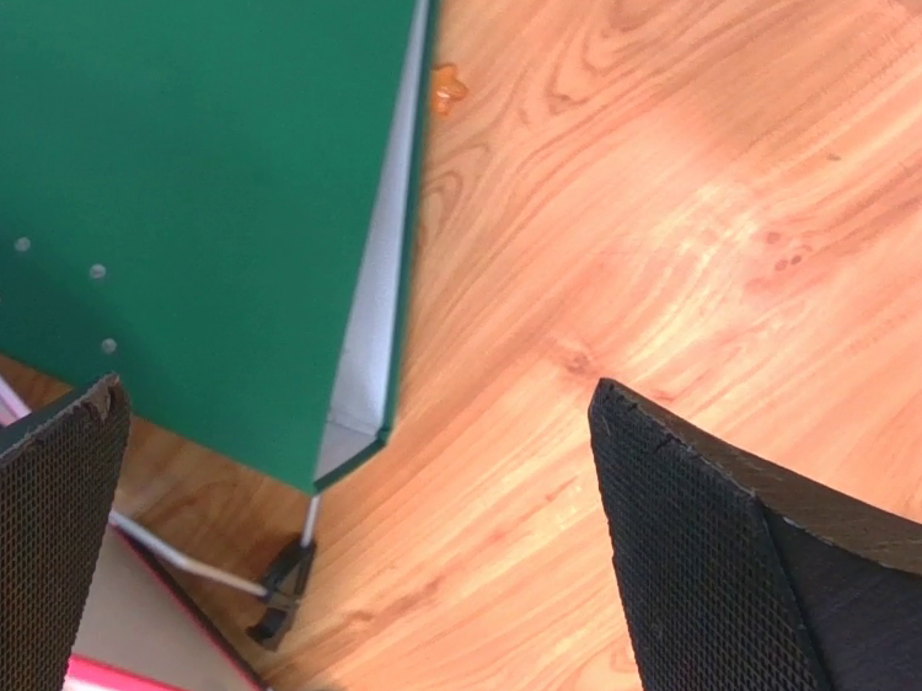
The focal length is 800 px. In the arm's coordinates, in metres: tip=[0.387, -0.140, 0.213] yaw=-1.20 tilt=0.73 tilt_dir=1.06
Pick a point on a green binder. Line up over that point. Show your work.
Green binder: pixel (154, 112)
Where the gripper would land: (615, 191)
Offset right in the image ≈ -0.189 m
Offset up in the image ≈ 0.023 m
Image right, in the arm's axes = (cos(yaw), sin(yaw)) = (cos(-1.20), sin(-1.20)) = (0.362, -0.932)
Image up, in the arm's axes = (-sin(yaw), cos(yaw)) = (0.932, 0.362)
Move = offset right × image right + offset up × image up = -0.189 × (0.362, -0.932) + 0.023 × (0.932, 0.362) = (-0.047, 0.184) m
New position = tip + move = (0.387, -0.140) + (-0.047, 0.184) = (0.340, 0.044) m
Length of the move = √((-0.047)² + 0.184²) = 0.190 m
Lined up before moving (within 0.02 m)? 0.190 ≥ 0.02, so no
